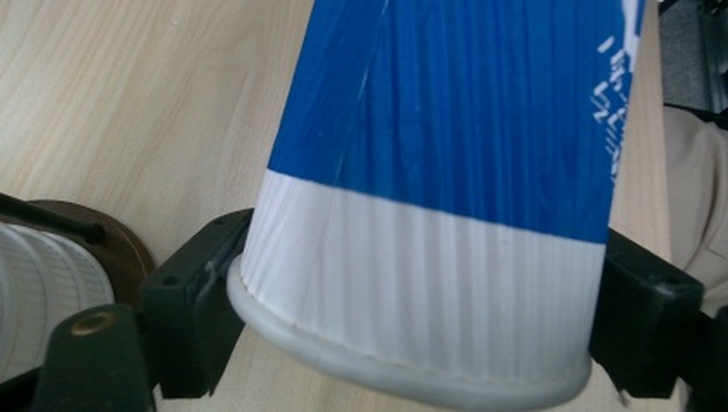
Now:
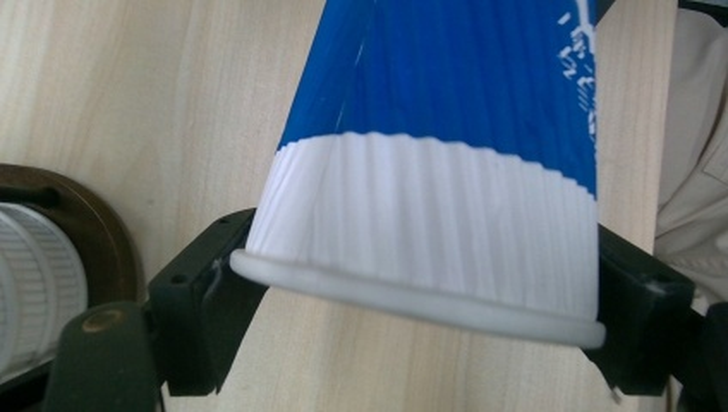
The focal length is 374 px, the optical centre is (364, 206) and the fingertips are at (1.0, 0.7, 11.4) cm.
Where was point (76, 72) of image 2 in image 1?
[137, 128]
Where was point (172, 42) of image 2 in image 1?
[225, 106]
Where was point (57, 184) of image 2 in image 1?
[104, 221]
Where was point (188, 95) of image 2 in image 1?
[233, 151]
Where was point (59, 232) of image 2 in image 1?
[98, 267]
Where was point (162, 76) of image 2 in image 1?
[212, 134]
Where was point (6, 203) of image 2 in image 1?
[56, 235]
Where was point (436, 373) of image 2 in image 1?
out of view
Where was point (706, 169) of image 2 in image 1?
[711, 246]
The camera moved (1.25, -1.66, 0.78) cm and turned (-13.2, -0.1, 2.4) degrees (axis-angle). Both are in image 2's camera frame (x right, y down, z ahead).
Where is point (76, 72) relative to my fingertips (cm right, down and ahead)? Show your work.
Same point in image 1: (137, 128)
Lens distortion: small
Without the rotation = (137, 128) rotated by (13.2, 0.1, -2.4) degrees = (115, 43)
Parallax in x = 115 - 76 = 39 px
Pixels from centre = 115 - 364 = -249 px
Depth = (focal length * move right - pixels from centre * move ahead) / parallax = (374 * 1.25 - (-249) * 0.78) / 39 = (467.5 - (-194.22)) / 39 = 661.72 / 39 = 17.0 cm
Right of the camera: about -13.3 cm
Down from the camera: about -6.1 cm
Offset = (right, down, depth) - fingertips = (-13.3, -6.1, 17.0) - (1.0, 0.7, 11.4) = (-14.3, -6.8, 5.6) cm
Between the fingers? no
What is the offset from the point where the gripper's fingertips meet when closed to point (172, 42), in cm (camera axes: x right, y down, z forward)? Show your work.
Same point in image 1: (225, 106)
Lens distortion: small
Without the rotation = (225, 106) rotated by (13.2, 0.1, -2.4) degrees = (206, 13)
Parallax in x = 206 - 172 = 34 px
Pixels from centre = 206 - 364 = -158 px
Depth = (focal length * move right - pixels from centre * move ahead) / parallax = (374 * 1.25 - (-158) * 0.78) / 34 = (467.5 - (-123.24)) / 34 = 590.74 / 34 = 17.4 cm
Right of the camera = (x - centre x) * depth / focal length = (172 - 364) * 17.4 / 374 = -8.9 cm
Down from the camera = (y - centre y) * depth / focal length = (42 - 206) * 17.4 / 374 = -7.6 cm
Offset = (right, down, depth) - fingertips = (-8.9, -7.6, 17.4) - (1.0, 0.7, 11.4) = (-9.9, -8.3, 6.0) cm
Between the fingers? no
